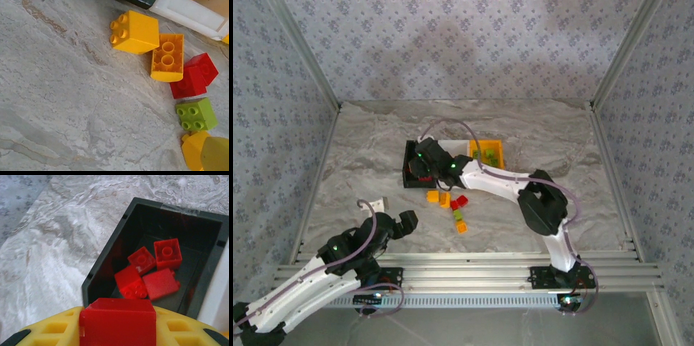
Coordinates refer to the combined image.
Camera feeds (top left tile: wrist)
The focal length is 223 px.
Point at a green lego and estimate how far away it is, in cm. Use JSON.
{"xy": [195, 114], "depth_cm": 23.8}
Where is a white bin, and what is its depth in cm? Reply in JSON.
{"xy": [198, 21], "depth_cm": 26.5}
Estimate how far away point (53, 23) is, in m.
0.21
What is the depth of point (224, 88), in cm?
31.4
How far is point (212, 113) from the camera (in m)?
0.24
